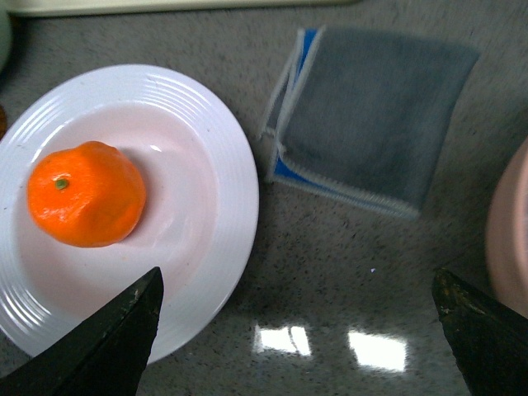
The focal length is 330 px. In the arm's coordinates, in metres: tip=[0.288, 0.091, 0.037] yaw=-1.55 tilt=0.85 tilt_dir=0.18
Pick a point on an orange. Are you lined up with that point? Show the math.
Orange: at (87, 193)
Where the gripper would land if it went straight down: (309, 293)
Offset right in the picture ≈ -0.134 m
Offset up in the picture ≈ 0.057 m
Picture right, in the arm's axes = (cos(yaw), sin(yaw)) = (cos(-1.55), sin(-1.55)) = (0.021, -1.000)
Picture up, in the arm's axes = (-sin(yaw), cos(yaw)) = (1.000, 0.021)
Move = offset right · picture right + offset up · picture up = -0.134 · (0.021, -1.000) + 0.057 · (1.000, 0.021) = (0.054, 0.135) m
Target = tip + move = (0.288, 0.091) + (0.054, 0.135) = (0.342, 0.226) m
Distance to move = √(0.054² + 0.135²) = 0.145 m
Lined up (within 0.02 m)? 0.145 ≥ 0.02, so no
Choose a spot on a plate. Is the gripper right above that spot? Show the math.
Plate: at (151, 111)
Where the gripper would land if it went straight down: (309, 293)
Offset right in the picture ≈ -0.118 m
Offset up in the picture ≈ 0.135 m
Picture right, in the arm's axes = (cos(yaw), sin(yaw)) = (cos(-1.55), sin(-1.55)) = (0.021, -1.000)
Picture up, in the arm's axes = (-sin(yaw), cos(yaw)) = (1.000, 0.021)
Move = offset right · picture right + offset up · picture up = -0.118 · (0.021, -1.000) + 0.135 · (1.000, 0.021) = (0.133, 0.121) m
Target = tip + move = (0.288, 0.091) + (0.133, 0.121) = (0.421, 0.212) m
Distance to move = √(0.133² + 0.121²) = 0.180 m
Lined up (within 0.02 m)? 0.180 ≥ 0.02, so no
